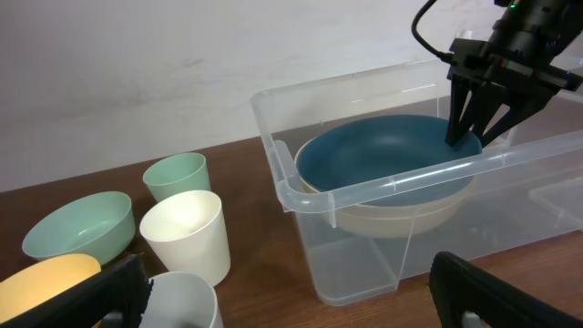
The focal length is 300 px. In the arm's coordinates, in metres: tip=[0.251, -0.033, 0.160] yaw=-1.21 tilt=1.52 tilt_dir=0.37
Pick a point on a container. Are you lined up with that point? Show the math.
Container: pixel (515, 212)
Spot straight below the gripper: below the picture
Offset right in the picture ≈ 0.183 m
Offset up in the picture ≈ 0.140 m
Picture right, in the arm's axes = (cos(yaw), sin(yaw)) = (cos(-1.21), sin(-1.21)) = (0.353, -0.936)
Picture up, in the arm's axes = (-sin(yaw), cos(yaw)) = (0.936, 0.353)
Move = offset right × picture right + offset up × picture up = 0.183 × (0.353, -0.936) + 0.140 × (0.936, 0.353) = (0.196, -0.122) m
New position = tip + move = (0.251, -0.033) + (0.196, -0.122) = (0.447, -0.155) m
Length of the move = √(0.196² + (-0.122)²) = 0.231 m
Lined up (within 0.02 m)? 0.231 ≥ 0.02, so no
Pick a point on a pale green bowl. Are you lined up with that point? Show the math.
Pale green bowl: pixel (89, 228)
Spot straight below the gripper: below the picture
Offset right in the picture ≈ -0.314 m
Offset up in the picture ≈ 0.251 m
Picture right, in the arm's axes = (cos(yaw), sin(yaw)) = (cos(-1.21), sin(-1.21)) = (0.353, -0.936)
Picture up, in the arm's axes = (-sin(yaw), cos(yaw)) = (0.936, 0.353)
Move = offset right × picture right + offset up × picture up = -0.314 × (0.353, -0.936) + 0.251 × (0.936, 0.353) = (0.124, 0.383) m
New position = tip + move = (0.251, -0.033) + (0.124, 0.383) = (0.375, 0.350) m
Length of the move = √(0.124² + 0.383²) = 0.403 m
Lined up (within 0.02 m)? 0.403 ≥ 0.02, so no
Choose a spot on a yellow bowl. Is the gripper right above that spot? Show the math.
Yellow bowl: pixel (47, 278)
Spot straight below the gripper: below the picture
Offset right in the picture ≈ -0.275 m
Offset up in the picture ≈ 0.139 m
Picture right, in the arm's axes = (cos(yaw), sin(yaw)) = (cos(-1.21), sin(-1.21)) = (0.353, -0.936)
Picture up, in the arm's axes = (-sin(yaw), cos(yaw)) = (0.936, 0.353)
Move = offset right × picture right + offset up × picture up = -0.275 × (0.353, -0.936) + 0.139 × (0.936, 0.353) = (0.033, 0.306) m
New position = tip + move = (0.251, -0.033) + (0.033, 0.306) = (0.284, 0.273) m
Length of the move = √(0.033² + 0.306²) = 0.308 m
Lined up (within 0.02 m)? 0.308 ≥ 0.02, so no
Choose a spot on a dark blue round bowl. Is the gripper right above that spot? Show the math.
Dark blue round bowl: pixel (383, 146)
Spot straight below the gripper: below the picture
Offset right in the picture ≈ 0.114 m
Offset up in the picture ≈ 0.319 m
Picture right, in the arm's axes = (cos(yaw), sin(yaw)) = (cos(-1.21), sin(-1.21)) = (0.353, -0.936)
Picture up, in the arm's axes = (-sin(yaw), cos(yaw)) = (0.936, 0.353)
Move = offset right × picture right + offset up × picture up = 0.114 × (0.353, -0.936) + 0.319 × (0.936, 0.353) = (0.339, 0.006) m
New position = tip + move = (0.251, -0.033) + (0.339, 0.006) = (0.590, -0.027) m
Length of the move = √(0.339² + 0.006²) = 0.339 m
Lined up (within 0.02 m)? 0.339 ≥ 0.02, so no
